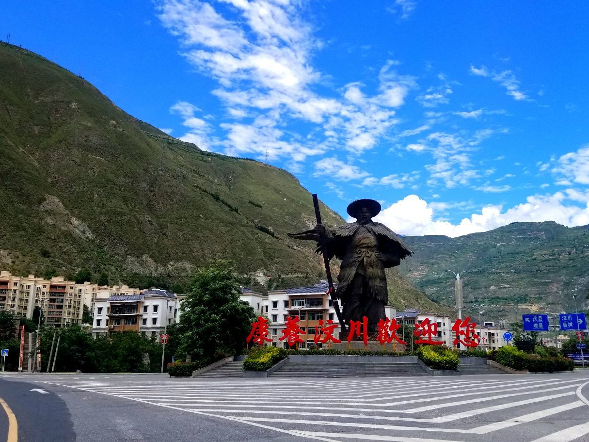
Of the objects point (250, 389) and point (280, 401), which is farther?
point (250, 389)

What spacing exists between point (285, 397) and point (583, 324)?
38.9m

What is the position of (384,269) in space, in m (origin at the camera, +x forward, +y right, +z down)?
(29.47, 5.13, 2.75)

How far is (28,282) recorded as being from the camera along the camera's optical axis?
3105 inches

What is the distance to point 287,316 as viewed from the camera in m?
66.0

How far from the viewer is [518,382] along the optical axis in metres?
18.5

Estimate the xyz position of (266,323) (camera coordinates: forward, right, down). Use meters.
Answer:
(32.84, -1.73, 6.44)

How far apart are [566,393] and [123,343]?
146 ft

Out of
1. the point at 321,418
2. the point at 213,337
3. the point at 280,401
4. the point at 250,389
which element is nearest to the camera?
the point at 321,418

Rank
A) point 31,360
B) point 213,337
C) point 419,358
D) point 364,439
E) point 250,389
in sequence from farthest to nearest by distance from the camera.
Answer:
point 31,360 > point 213,337 > point 419,358 > point 250,389 > point 364,439

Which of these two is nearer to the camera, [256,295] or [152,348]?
[152,348]

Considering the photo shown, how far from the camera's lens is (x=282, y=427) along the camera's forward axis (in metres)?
7.97

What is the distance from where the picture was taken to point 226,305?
32.1 meters

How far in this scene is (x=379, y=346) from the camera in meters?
27.8

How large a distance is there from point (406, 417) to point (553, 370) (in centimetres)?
2348

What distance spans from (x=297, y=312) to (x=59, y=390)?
157ft

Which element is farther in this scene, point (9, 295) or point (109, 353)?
point (9, 295)

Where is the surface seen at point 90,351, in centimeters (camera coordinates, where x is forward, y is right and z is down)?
(4968, -1873, 1211)

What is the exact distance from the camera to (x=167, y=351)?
51.4 meters

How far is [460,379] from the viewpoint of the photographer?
20.9 meters

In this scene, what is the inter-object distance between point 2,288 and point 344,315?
66.6m

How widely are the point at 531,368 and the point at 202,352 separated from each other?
18641 mm

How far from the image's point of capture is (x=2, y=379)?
101ft
